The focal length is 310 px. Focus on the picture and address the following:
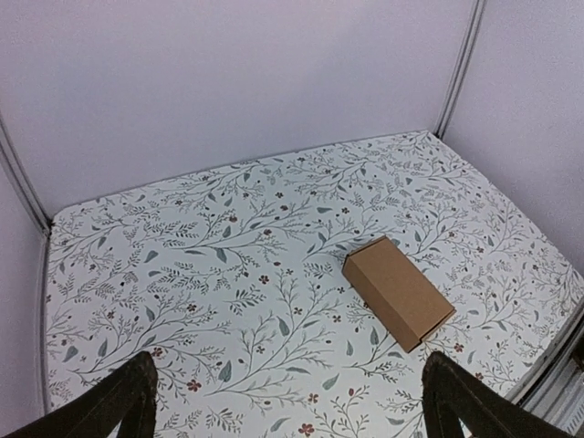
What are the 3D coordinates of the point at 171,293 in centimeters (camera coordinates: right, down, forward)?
(-19.3, 12.9, 47.4)

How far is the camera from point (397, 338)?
1.429 ft

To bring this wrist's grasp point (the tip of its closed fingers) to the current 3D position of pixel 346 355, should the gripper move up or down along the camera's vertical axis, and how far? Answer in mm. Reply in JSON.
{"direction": "down", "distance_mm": 155}

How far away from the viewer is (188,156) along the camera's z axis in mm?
662

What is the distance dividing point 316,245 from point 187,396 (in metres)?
0.340

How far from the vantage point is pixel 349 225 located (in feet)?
2.002

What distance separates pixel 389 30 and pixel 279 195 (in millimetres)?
483

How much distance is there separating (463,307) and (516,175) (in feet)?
1.697

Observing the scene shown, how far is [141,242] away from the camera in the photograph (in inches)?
21.31

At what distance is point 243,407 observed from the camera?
1.176 ft

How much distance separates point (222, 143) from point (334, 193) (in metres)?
0.275

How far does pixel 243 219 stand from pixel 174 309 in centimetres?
22.4

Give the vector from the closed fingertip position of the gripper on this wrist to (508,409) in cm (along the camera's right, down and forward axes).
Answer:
(5.5, -0.4, -3.9)

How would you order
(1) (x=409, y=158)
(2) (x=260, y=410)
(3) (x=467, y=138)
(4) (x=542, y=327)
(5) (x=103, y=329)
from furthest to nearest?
(3) (x=467, y=138) → (1) (x=409, y=158) → (4) (x=542, y=327) → (5) (x=103, y=329) → (2) (x=260, y=410)

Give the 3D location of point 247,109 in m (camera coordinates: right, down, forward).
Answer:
(-0.090, -0.229, 0.647)

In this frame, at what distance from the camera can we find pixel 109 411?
2.43 inches

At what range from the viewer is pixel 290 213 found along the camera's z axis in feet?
2.041

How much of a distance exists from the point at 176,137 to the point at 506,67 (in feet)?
2.921

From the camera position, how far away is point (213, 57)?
0.533m

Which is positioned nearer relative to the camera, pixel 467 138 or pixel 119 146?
pixel 119 146

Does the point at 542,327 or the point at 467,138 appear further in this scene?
the point at 467,138

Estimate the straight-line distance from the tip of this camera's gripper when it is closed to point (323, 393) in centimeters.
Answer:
35.0

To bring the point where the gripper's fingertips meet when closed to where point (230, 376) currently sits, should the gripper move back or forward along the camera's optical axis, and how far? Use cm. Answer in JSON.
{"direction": "forward", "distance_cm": 29.5}

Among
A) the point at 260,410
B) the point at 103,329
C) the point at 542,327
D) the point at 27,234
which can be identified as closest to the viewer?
the point at 260,410

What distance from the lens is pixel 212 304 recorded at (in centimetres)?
46.7

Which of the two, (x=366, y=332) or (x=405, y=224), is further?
(x=405, y=224)

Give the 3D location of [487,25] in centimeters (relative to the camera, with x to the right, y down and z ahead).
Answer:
(57.9, -55.2, 66.3)
